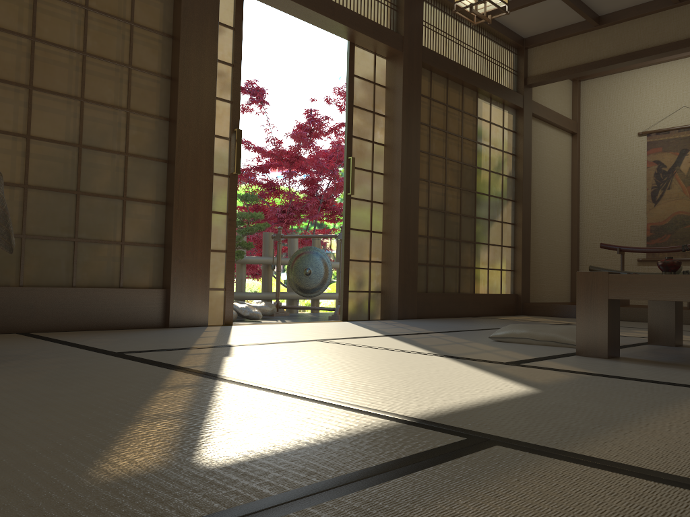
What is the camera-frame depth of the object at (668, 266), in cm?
266.1
